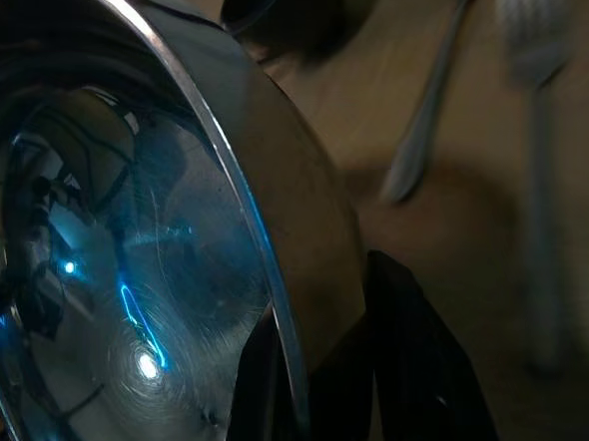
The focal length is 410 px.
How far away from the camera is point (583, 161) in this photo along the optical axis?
0.13 metres

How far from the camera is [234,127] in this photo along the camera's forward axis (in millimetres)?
60

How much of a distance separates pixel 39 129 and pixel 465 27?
0.19m

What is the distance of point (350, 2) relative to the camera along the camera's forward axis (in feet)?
0.90

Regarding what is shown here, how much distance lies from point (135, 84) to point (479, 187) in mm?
125

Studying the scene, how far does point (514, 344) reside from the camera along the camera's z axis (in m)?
0.12

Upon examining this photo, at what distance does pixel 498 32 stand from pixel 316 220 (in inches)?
6.20

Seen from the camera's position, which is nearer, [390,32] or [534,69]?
[534,69]

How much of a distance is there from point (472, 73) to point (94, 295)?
0.619ft

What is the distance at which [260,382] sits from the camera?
2.49 inches

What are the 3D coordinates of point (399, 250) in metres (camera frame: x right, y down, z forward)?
(0.043, 0.012, 0.165)

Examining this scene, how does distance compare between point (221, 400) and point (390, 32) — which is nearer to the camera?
point (221, 400)

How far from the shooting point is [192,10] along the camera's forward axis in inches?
3.05

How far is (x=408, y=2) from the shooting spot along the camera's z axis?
0.752ft

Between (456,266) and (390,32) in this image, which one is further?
(390,32)

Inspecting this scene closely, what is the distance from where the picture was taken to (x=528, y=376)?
11.7 centimetres

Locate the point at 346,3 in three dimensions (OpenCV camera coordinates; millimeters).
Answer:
(36, -150, 276)

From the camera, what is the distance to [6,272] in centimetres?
17.3

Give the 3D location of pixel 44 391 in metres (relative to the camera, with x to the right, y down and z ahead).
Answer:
(-0.104, 0.071, 0.170)

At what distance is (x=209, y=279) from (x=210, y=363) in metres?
0.03

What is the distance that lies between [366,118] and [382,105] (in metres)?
0.01
